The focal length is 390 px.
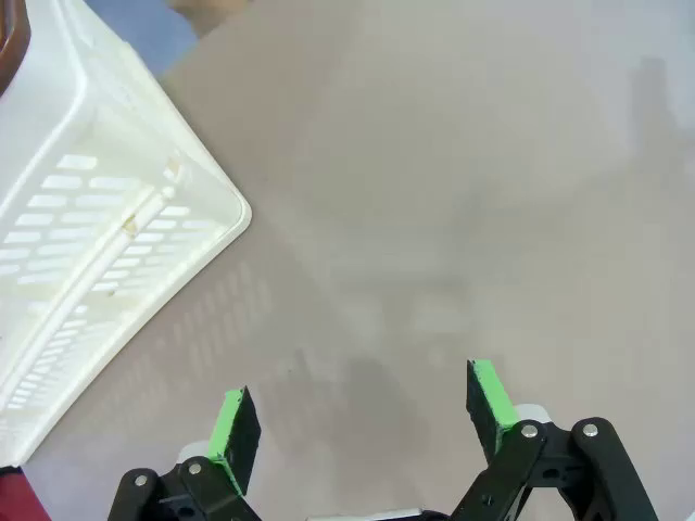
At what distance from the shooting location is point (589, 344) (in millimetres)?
196

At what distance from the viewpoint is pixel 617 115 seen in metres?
0.21

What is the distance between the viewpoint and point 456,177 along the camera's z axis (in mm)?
219

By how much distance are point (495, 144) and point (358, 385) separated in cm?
16.3

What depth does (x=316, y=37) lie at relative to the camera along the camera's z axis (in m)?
0.24

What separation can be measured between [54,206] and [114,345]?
12.9 cm

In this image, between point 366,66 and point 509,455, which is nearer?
point 509,455

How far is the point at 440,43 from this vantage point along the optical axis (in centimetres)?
23.0

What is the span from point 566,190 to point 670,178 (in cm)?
9.4

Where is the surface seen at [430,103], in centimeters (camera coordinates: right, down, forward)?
(5.6, -10.3, 22.7)

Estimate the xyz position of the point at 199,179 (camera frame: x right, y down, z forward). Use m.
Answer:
(-0.063, -0.040, 0.166)

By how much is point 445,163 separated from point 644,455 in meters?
0.23

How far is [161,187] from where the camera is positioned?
0.489 ft

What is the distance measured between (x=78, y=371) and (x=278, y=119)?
0.21 metres

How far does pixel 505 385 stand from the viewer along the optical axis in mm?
196

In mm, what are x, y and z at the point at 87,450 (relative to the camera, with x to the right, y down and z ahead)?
(-179, 129, 217)

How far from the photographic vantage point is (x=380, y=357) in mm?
214

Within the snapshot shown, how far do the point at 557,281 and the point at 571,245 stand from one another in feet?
0.08

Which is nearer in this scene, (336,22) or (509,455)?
(509,455)

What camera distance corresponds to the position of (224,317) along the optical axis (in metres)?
0.22
